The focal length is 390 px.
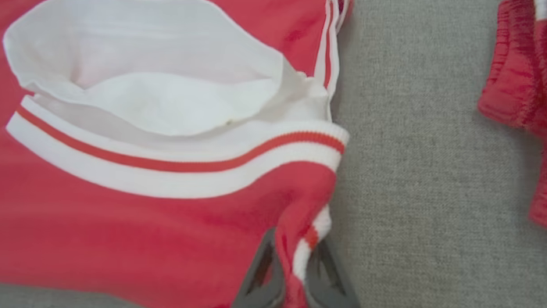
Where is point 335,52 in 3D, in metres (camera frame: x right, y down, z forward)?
(0.029, -0.047, 0.182)

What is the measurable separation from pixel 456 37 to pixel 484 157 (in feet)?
0.250

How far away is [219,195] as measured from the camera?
135 mm

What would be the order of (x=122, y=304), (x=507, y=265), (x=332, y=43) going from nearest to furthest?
(x=507, y=265) < (x=122, y=304) < (x=332, y=43)

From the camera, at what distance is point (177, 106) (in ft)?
0.531

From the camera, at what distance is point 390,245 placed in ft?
0.430

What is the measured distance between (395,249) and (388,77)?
86 millimetres

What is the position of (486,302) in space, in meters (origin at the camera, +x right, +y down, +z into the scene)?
(0.069, 0.048, 0.114)

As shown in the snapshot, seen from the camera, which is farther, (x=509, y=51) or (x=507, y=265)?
(x=509, y=51)

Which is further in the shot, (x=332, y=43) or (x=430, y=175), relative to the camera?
(x=332, y=43)

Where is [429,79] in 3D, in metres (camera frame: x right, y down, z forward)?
(0.071, -0.034, 0.174)

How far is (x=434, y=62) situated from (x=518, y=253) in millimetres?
98

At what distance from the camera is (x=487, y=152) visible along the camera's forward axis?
0.476 ft

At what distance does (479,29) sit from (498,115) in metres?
0.074

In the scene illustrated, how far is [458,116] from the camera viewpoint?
15.8cm

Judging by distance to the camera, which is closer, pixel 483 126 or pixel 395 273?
pixel 395 273

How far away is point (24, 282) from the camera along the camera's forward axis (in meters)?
0.151

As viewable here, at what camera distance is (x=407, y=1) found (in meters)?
0.218

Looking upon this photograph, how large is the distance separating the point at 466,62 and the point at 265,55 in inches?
3.70

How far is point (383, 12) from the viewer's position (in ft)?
0.704

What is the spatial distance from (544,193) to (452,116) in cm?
6.0

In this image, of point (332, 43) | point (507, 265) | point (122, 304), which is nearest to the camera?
point (507, 265)

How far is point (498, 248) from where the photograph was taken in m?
0.123
